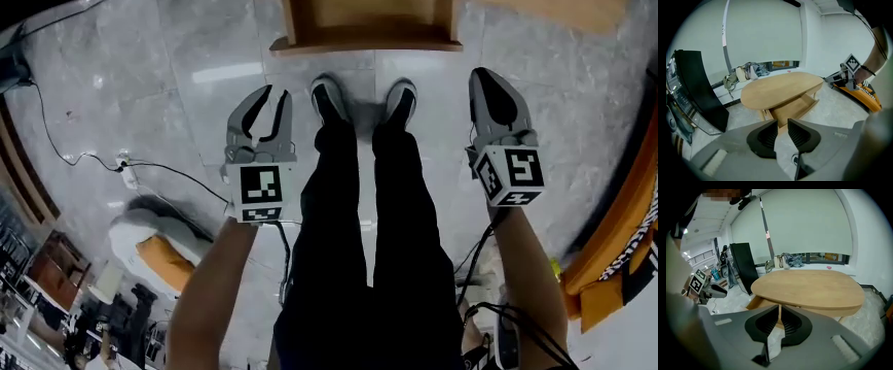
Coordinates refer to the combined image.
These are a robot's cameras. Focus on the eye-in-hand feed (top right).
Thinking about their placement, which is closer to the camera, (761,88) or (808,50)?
(761,88)

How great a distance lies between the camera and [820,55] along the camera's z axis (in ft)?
4.506

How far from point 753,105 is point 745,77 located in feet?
2.355

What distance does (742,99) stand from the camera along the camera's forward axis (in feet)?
1.024

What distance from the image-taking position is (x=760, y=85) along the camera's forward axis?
18.54 inches

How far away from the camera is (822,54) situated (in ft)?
4.483

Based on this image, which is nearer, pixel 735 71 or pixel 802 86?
pixel 802 86

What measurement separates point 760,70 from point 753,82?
405 millimetres

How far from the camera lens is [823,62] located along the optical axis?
4.927 ft

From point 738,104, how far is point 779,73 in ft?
3.420

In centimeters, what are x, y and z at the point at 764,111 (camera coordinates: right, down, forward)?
(-11.7, 15.0, 35.9)

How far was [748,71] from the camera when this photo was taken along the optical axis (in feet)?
2.543

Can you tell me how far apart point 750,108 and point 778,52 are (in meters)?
1.186

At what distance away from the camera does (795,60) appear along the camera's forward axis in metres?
1.239

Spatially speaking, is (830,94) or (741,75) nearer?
(741,75)

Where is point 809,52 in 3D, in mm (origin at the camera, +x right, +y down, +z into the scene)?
(786, -1037, 1128)

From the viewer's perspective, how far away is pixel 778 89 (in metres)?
0.406

